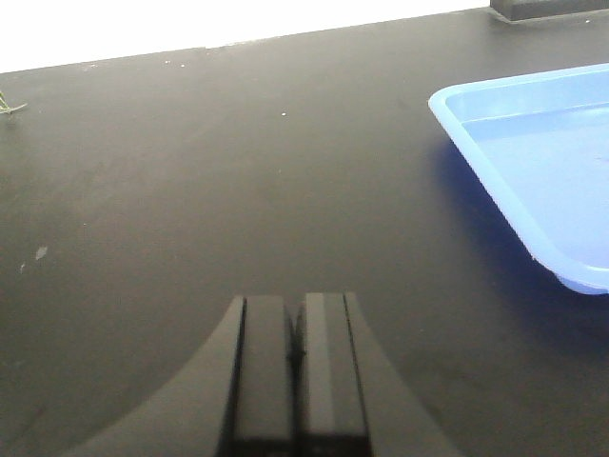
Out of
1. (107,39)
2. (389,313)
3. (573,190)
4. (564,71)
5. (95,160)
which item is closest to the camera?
(389,313)

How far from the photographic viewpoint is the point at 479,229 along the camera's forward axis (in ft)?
1.046

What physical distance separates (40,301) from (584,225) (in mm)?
364

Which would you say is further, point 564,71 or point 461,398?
point 564,71

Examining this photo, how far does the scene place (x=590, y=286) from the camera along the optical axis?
23.8 centimetres

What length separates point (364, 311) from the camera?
0.883ft

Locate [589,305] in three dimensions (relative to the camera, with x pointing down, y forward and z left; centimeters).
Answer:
(5.3, 25.9, -16.1)

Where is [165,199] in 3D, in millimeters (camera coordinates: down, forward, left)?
(-7, 403, 112)

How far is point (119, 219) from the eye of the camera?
38.6 cm

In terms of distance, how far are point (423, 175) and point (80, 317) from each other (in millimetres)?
271

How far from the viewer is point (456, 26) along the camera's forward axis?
67.6 centimetres

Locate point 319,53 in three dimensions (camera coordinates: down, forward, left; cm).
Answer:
(-21.6, 65.8, -3.3)

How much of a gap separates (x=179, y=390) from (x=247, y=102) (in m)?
0.502

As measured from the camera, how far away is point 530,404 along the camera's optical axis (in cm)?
21.9

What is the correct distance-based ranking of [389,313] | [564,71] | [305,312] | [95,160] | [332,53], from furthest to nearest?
[332,53]
[95,160]
[564,71]
[389,313]
[305,312]

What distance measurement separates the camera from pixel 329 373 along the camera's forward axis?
0.275 feet

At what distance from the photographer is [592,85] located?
1.395ft

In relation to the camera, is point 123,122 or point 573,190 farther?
point 123,122

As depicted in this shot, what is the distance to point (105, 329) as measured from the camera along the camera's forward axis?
0.947 ft

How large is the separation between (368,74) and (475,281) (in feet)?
1.179

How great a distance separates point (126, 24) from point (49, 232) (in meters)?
0.468

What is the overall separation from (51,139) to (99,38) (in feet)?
0.927

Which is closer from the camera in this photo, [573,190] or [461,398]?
[461,398]
